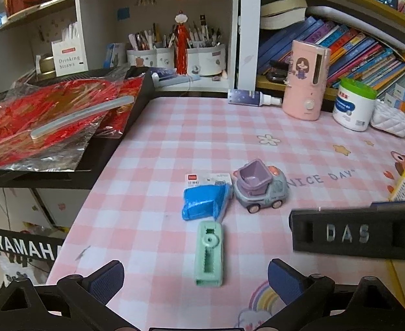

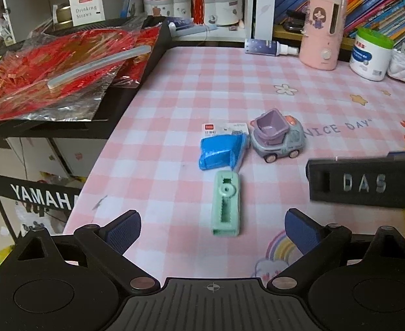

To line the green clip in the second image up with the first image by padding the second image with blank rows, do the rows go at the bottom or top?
Top.
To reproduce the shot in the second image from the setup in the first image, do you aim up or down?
Down.
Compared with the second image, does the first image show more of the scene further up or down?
Up.
